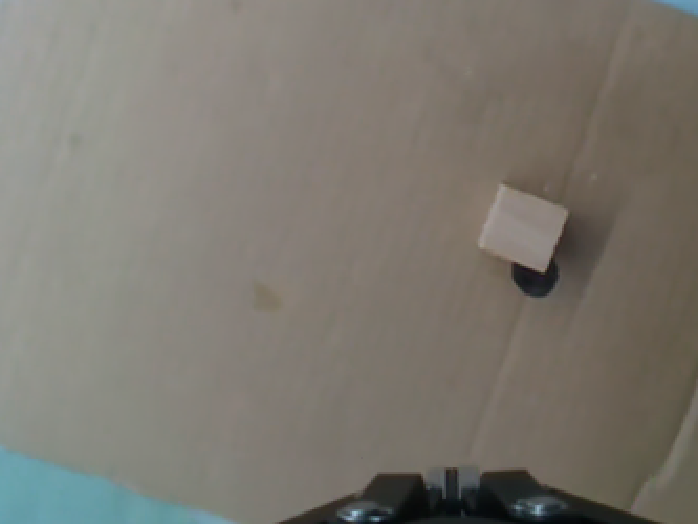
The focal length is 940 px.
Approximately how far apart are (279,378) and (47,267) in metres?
0.115

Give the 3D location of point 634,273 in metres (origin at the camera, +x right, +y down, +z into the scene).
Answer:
(0.127, 0.005, 0.413)

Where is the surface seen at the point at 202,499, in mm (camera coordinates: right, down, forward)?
(-66, 108, 448)

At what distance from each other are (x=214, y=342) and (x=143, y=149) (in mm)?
92

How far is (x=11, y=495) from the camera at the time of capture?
463mm

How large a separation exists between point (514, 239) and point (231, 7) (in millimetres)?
162

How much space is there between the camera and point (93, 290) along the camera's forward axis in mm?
445

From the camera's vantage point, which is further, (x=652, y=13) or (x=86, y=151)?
(x=86, y=151)

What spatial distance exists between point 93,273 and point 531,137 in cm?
20.5

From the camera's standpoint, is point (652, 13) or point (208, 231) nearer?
point (652, 13)

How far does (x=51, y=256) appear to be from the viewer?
17.54 inches

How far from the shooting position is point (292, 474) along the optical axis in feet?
1.449

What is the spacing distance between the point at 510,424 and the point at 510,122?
5.37 inches

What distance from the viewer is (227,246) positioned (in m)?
0.435

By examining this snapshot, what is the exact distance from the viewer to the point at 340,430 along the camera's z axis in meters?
0.437

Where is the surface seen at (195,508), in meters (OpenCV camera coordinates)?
(-0.068, 0.112, 0.449)

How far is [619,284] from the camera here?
41.4 centimetres

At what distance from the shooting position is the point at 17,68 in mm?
438

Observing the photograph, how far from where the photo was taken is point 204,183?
17.05 inches

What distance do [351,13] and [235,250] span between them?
11.7 cm
